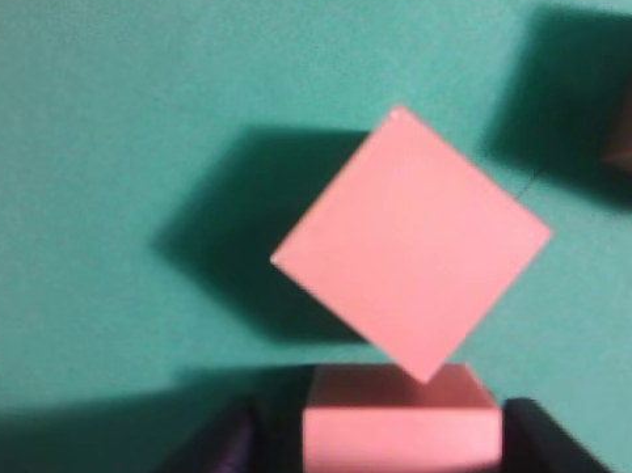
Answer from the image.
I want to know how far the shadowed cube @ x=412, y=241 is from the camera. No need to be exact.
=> 10 centimetres
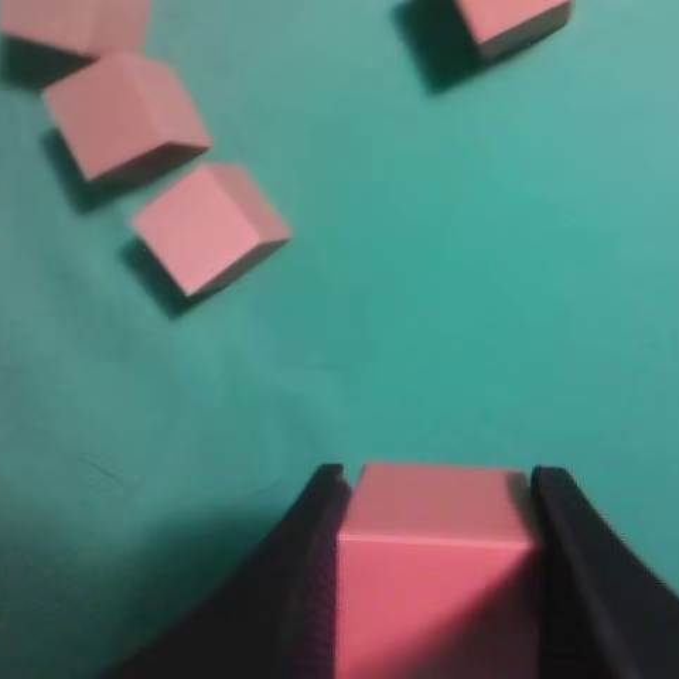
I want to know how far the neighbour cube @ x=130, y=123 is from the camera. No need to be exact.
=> 21 centimetres
